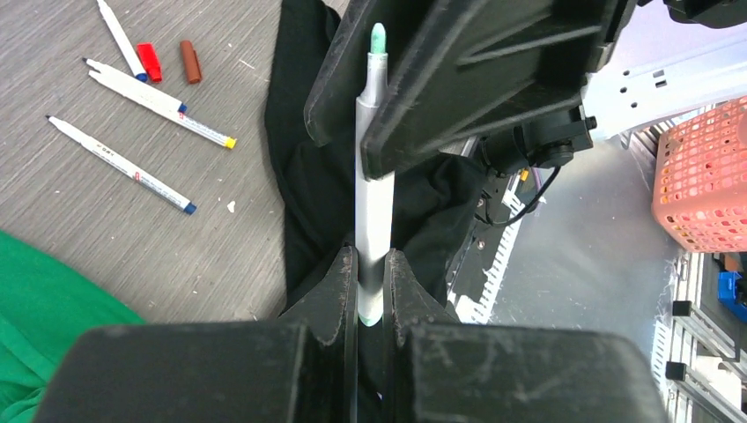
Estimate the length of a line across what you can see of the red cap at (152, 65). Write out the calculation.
Actual span ≈ 3.9 cm
Endpoints: (141, 42), (160, 81)
Span in pixels = √((160 - 141)² + (81 - 42)²) = 43 px
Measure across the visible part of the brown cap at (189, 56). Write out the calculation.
Actual span ≈ 4.3 cm
Endpoints: (187, 40), (194, 83)
Span in pixels = √((194 - 187)² + (83 - 40)²) = 44 px
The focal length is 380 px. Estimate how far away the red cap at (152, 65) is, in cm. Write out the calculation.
Distance = focal length · actual span / span in pixels = 380 · 3.9 / 43 = 34.5 cm
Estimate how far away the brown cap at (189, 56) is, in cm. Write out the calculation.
Distance = focal length · actual span / span in pixels = 380 · 4.3 / 44 = 37.1 cm
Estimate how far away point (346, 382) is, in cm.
5.3
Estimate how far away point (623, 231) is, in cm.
64.3
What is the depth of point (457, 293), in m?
0.453
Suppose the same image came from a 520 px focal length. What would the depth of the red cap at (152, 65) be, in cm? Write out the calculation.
Distance = focal length · actual span / span in pixels = 520 · 3.9 / 43 = 47.2 cm
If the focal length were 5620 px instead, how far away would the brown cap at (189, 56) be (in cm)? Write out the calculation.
Distance = focal length · actual span / span in pixels = 5620 · 4.3 / 44 = 549.2 cm
